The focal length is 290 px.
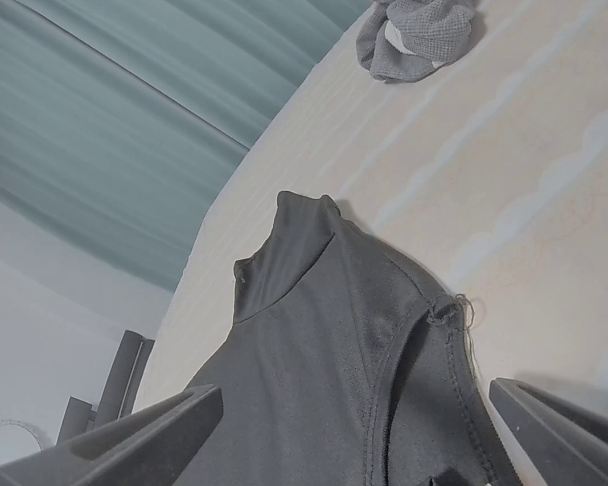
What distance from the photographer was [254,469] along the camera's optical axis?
179 millimetres

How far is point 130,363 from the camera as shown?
201.5 centimetres

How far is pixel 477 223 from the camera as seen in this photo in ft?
0.424

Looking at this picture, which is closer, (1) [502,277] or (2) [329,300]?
(1) [502,277]

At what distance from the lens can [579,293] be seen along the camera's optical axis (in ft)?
0.247

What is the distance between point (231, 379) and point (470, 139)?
0.290m

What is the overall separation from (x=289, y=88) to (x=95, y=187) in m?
1.522

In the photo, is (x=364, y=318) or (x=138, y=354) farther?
(x=138, y=354)

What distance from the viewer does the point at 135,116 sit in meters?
1.499

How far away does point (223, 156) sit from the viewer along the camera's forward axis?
5.432 ft

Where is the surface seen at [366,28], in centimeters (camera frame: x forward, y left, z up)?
(33.6, -7.6, 28.9)

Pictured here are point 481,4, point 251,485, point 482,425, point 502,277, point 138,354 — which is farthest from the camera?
point 138,354

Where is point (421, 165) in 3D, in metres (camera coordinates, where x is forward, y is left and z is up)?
(0.188, -0.080, 0.054)

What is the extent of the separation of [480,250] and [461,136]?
0.283 ft

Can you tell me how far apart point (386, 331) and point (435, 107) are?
0.585ft

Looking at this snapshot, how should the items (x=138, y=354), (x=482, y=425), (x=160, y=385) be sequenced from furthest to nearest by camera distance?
(x=138, y=354)
(x=160, y=385)
(x=482, y=425)

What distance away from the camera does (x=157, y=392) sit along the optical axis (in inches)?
23.13

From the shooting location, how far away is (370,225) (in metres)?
0.207

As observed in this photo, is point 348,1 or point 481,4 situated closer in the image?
point 481,4

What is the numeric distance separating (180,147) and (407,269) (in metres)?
1.766

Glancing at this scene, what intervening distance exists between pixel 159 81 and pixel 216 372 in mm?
1569

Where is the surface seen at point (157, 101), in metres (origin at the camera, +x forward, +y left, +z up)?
(1.438, 0.808, 0.749)

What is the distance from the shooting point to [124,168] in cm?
174.9
